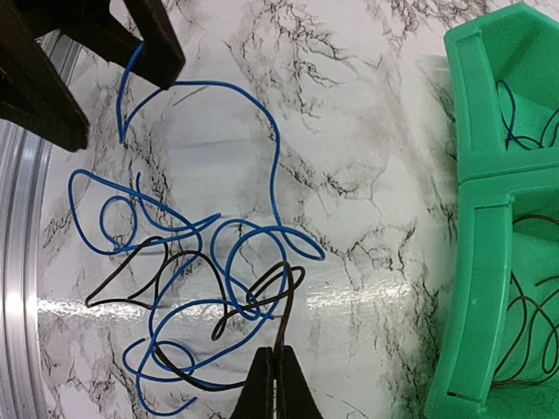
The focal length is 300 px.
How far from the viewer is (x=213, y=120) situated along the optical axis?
0.187m

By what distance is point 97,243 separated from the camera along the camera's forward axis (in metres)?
0.168

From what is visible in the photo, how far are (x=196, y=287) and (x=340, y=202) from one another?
93 mm

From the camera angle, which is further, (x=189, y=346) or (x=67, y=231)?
(x=67, y=231)

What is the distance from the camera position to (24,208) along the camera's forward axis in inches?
7.14

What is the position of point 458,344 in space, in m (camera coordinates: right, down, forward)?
(0.084, 0.062, 0.109)

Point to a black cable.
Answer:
(286, 311)

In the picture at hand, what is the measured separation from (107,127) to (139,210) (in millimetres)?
74

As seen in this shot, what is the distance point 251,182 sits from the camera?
173 millimetres

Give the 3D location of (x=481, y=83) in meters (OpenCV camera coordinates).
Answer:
(0.124, -0.073, 0.138)

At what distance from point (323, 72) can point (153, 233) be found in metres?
0.154

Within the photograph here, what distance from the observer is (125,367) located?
0.146 metres

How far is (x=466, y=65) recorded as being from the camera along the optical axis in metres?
0.149

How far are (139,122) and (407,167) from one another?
0.180 m

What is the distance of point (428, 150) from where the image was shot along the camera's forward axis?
0.173 m

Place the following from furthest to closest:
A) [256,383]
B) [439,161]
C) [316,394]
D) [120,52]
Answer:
[439,161]
[316,394]
[120,52]
[256,383]

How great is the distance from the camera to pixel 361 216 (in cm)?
16.4

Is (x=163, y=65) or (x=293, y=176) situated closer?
(x=163, y=65)
